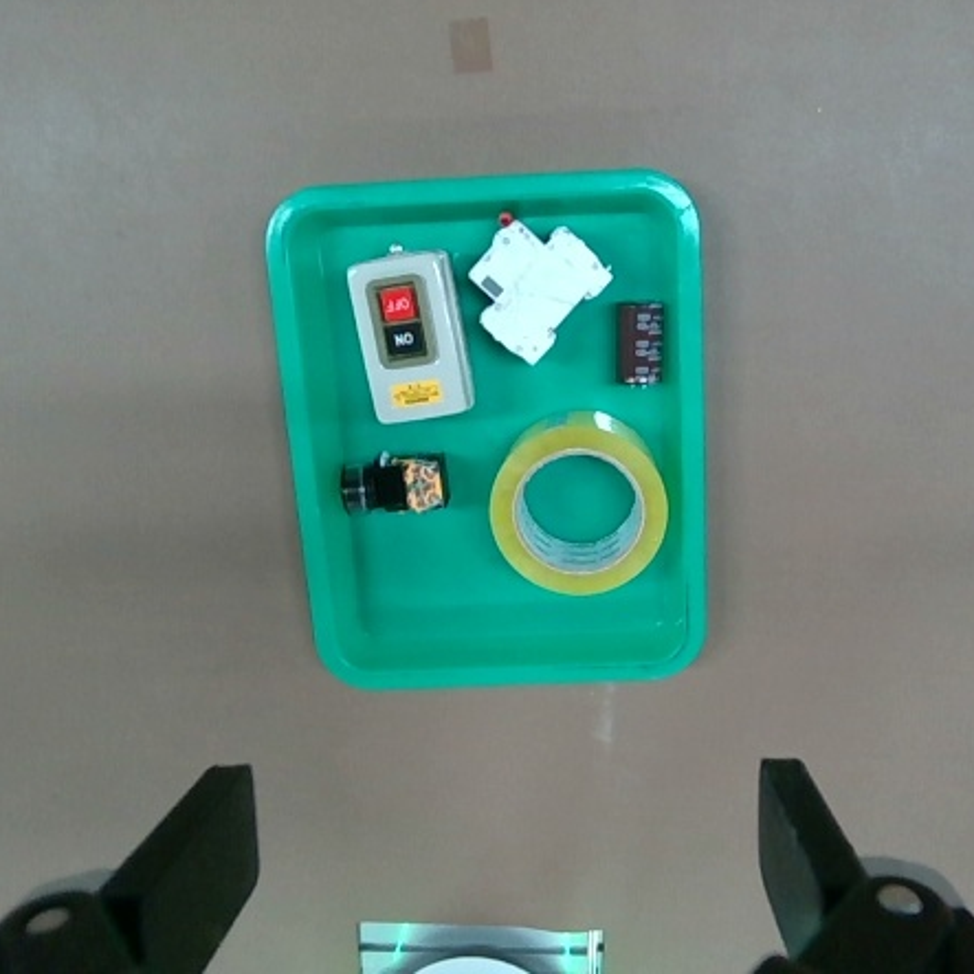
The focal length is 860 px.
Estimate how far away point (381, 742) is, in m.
0.628
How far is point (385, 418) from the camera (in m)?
0.518
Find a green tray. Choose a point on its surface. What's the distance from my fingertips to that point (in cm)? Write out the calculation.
Where the fingertips would meet: pixel (511, 778), depth ~ 16.4 cm
Green tray: pixel (328, 577), depth ~ 56.6 cm
Ahead = object depth - fingertip depth = 56.6 - 16.4 = 40.2 cm
Right of the fingertips ~ -14.7 cm
Down from the fingertips ~ 1.8 cm
Straight-line distance = sqrt(ahead**2 + right**2 + down**2) = sqrt(40.2**2 + (-14.7)**2 + 1.8**2) = 42.8 cm
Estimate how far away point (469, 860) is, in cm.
65.3
